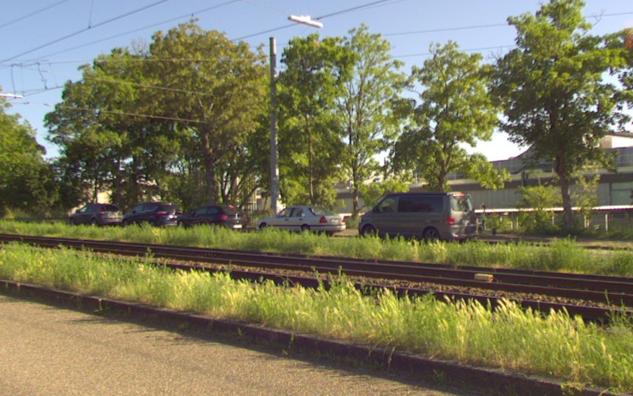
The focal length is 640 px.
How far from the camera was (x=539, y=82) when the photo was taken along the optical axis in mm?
23339

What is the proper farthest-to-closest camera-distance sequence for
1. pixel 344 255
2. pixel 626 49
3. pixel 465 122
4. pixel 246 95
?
pixel 246 95 → pixel 465 122 → pixel 626 49 → pixel 344 255

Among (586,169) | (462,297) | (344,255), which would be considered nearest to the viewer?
(462,297)

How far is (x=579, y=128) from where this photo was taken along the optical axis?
24527mm

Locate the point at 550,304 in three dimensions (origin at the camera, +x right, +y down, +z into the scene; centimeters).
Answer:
(310, 136, 839)

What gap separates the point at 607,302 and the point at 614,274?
2921mm

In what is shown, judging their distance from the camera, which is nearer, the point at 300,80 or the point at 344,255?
the point at 344,255

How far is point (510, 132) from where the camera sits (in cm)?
2590

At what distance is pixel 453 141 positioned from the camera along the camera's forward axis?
33817 mm

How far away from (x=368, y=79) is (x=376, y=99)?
144cm

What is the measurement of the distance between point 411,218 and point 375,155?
13433mm

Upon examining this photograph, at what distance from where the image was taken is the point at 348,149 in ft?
140

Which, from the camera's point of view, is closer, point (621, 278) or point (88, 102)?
point (621, 278)

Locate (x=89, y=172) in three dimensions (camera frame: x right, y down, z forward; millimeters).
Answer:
(-19019, -2115, 55003)

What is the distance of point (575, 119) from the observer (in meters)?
24.6

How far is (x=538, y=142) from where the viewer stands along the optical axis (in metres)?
27.0

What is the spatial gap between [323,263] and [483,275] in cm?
431

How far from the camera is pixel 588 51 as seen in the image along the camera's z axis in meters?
25.6

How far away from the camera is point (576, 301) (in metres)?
9.10

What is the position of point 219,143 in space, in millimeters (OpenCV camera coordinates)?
(-7257, -3983, 48887)

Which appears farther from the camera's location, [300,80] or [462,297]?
[300,80]

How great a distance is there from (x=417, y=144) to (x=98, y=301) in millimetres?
26584

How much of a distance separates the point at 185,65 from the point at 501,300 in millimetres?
37069
